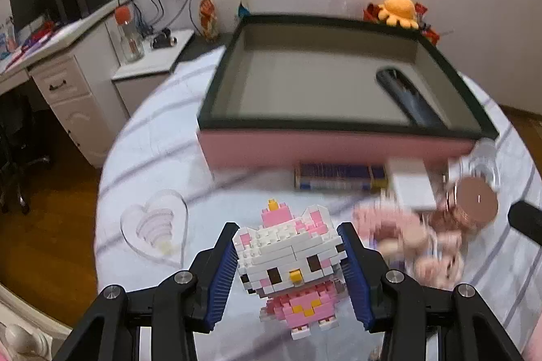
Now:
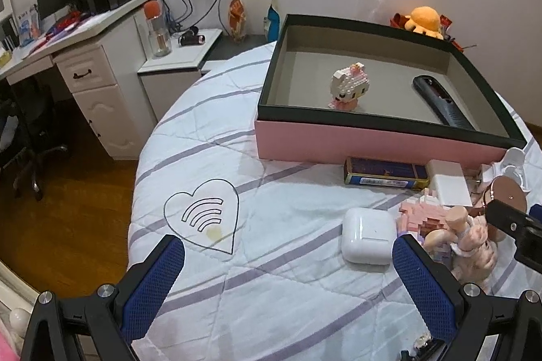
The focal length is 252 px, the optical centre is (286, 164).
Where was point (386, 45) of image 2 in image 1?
[348, 38]
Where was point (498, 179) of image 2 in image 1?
[464, 179]
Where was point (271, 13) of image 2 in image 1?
[241, 10]
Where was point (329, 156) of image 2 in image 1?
[281, 162]
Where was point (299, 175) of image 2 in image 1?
[248, 184]
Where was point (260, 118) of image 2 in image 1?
[204, 130]
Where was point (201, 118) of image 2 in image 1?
[156, 129]
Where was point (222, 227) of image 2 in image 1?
[172, 240]
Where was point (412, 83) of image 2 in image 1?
[375, 77]
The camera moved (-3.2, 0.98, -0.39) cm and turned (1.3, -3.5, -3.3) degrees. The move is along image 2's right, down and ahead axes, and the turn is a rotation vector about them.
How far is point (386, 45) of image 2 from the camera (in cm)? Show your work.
Same point in image 1: (348, 38)
Lens distortion: too large to triangulate
Depth by eye ≈ 34.1 cm
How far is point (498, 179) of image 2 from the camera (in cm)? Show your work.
Same point in image 1: (464, 179)
Lens distortion: too large to triangulate
Depth by eye ≈ 15.6 cm
